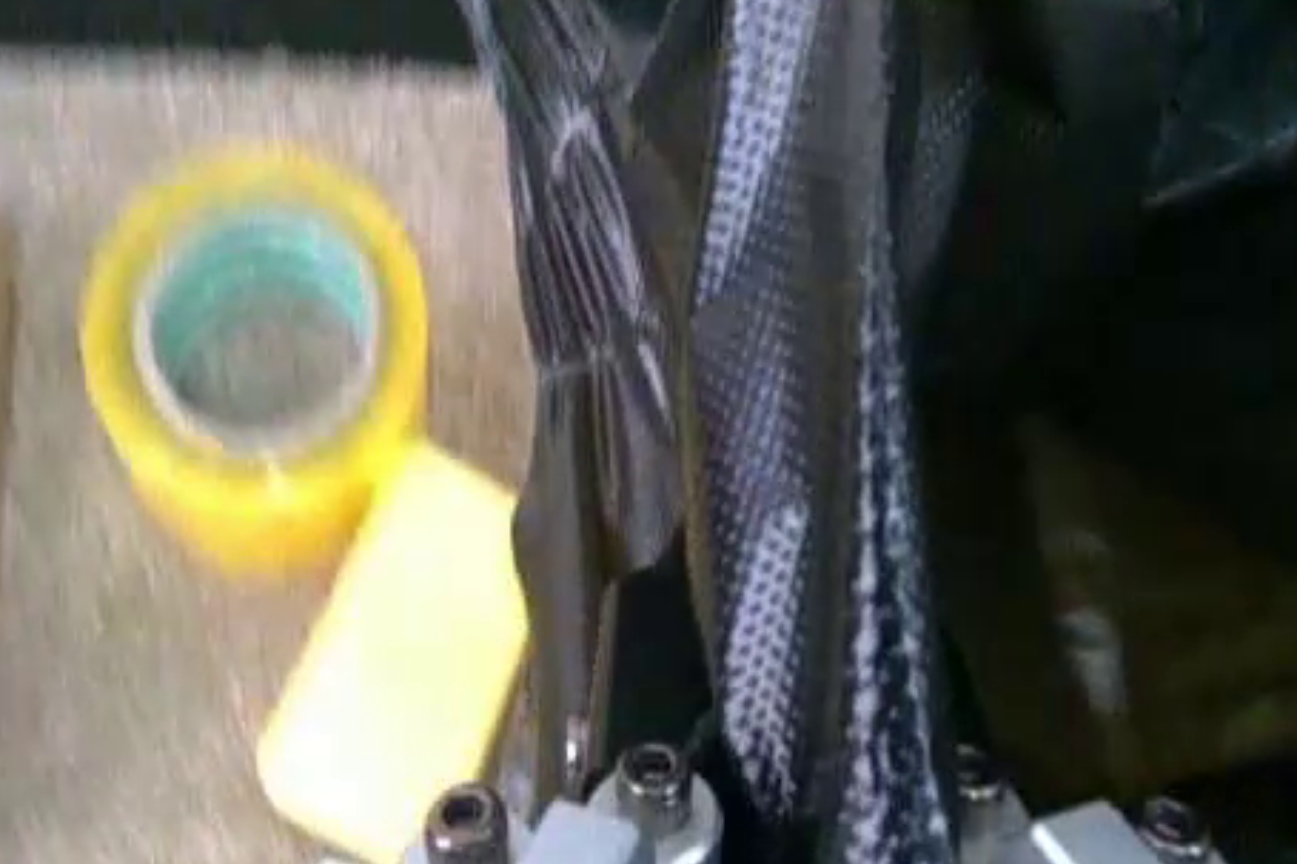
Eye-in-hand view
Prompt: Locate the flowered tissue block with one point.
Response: This photo doesn't show any flowered tissue block.

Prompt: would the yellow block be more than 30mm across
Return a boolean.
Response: True

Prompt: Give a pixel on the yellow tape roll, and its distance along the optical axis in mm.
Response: 257,372, 372mm

